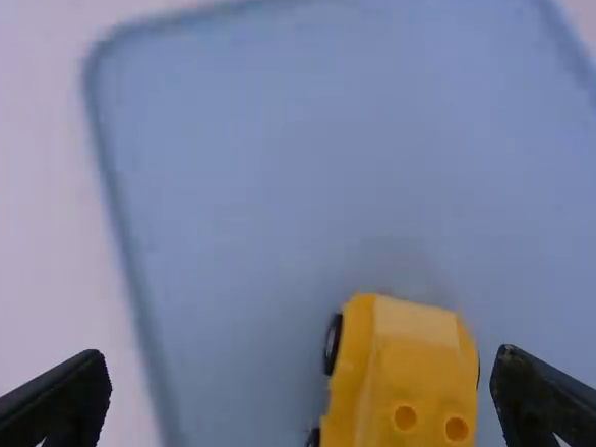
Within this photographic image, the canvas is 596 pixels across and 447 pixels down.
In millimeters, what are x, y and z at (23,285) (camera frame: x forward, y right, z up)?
(198, -138, -31)

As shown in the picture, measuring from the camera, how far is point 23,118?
22.2 centimetres

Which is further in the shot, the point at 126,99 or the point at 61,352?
the point at 126,99

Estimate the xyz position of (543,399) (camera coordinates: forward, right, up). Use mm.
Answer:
(75, 46, -33)

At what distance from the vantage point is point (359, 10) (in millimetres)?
240

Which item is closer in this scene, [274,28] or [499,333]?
[499,333]

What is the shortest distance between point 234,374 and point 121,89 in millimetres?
165

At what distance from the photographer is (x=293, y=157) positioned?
0.706 feet

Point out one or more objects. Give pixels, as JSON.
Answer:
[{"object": "taxi", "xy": [402, 384]}]

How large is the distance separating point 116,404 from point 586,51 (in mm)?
316

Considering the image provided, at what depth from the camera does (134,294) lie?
7.78 inches

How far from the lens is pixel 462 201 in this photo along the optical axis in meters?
0.210

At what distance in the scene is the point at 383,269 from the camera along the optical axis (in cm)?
20.0

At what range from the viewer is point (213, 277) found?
0.645ft

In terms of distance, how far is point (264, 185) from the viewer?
0.690ft

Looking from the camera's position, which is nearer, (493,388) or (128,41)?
(493,388)

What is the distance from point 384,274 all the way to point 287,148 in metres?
0.084

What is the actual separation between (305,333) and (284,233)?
0.165 feet
